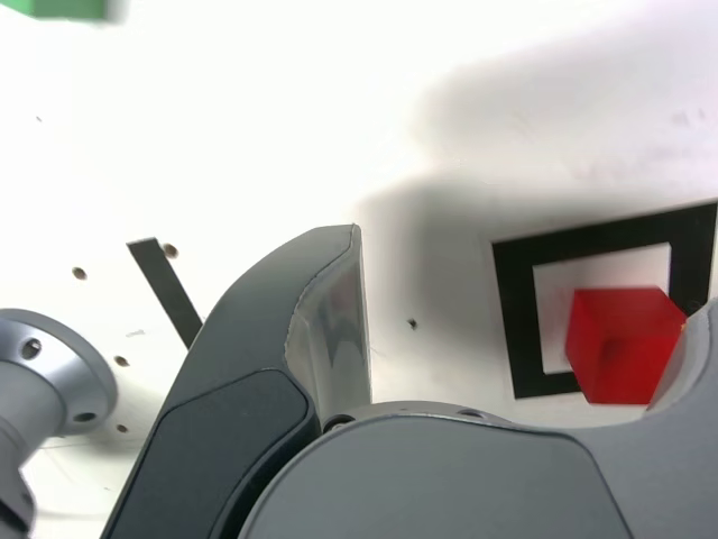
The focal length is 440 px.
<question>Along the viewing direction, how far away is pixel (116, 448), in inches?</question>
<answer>roughly 13.3 in</answer>
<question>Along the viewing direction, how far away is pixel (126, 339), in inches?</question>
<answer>roughly 11.0 in</answer>
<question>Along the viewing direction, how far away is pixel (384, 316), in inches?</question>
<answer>roughly 9.6 in</answer>
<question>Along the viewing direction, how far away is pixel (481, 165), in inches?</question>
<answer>roughly 7.7 in</answer>
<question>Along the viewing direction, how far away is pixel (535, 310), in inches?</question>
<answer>roughly 9.0 in</answer>
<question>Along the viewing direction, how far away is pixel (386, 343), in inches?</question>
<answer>roughly 9.9 in</answer>
